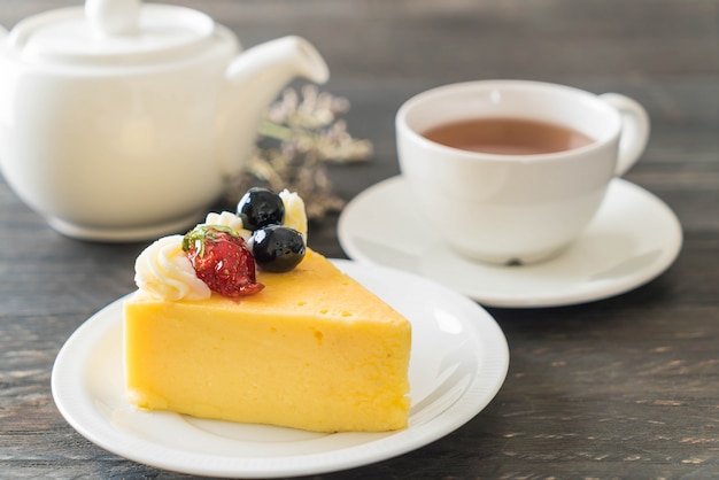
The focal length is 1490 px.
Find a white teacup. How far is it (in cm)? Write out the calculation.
Location: (516, 179)
Endpoints: (408, 179), (644, 145)
Span in the image = √((644 − 408)² + (179 − 145)²) = 238 px
Physical span ≈ 9.9 cm
Distance = focal length × physical span ÷ span in the image = 1490 × 9.9 ÷ 238 = 62.0 cm
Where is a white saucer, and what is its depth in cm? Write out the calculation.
Location: (548, 284)
Endpoints: (341, 242), (675, 256)
Span in the image = √((675 − 341)² + (256 − 242)²) = 334 px
Physical span ≈ 14.2 cm
Distance = focal length × physical span ÷ span in the image = 1490 × 14.2 ÷ 334 = 63.3 cm
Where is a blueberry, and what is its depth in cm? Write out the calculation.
Location: (277, 248)
Endpoints: (252, 245), (304, 250)
Span in the image = √((304 − 252)² + (250 − 245)²) = 52 px
Physical span ≈ 1.8 cm
Distance = focal length × physical span ÷ span in the image = 1490 × 1.8 ÷ 52 = 51.6 cm
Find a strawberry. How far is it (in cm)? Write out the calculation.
Location: (222, 260)
Endpoints: (192, 230), (254, 293)
Span in the image = √((254 − 192)² + (293 − 230)²) = 88 px
Physical span ≈ 3.0 cm
Distance = focal length × physical span ÷ span in the image = 1490 × 3.0 ÷ 88 = 50.8 cm
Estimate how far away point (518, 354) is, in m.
0.56
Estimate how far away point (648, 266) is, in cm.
60.3
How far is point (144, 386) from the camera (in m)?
0.51
